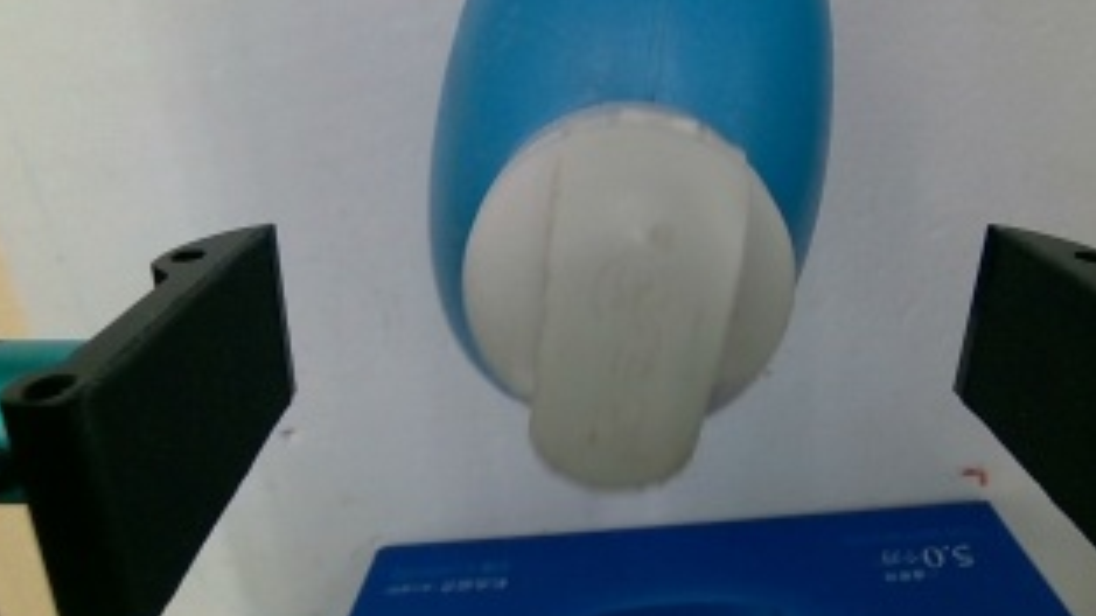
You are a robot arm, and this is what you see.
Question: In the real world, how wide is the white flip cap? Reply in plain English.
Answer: The span of the white flip cap from edge to edge is 3.1 centimetres.

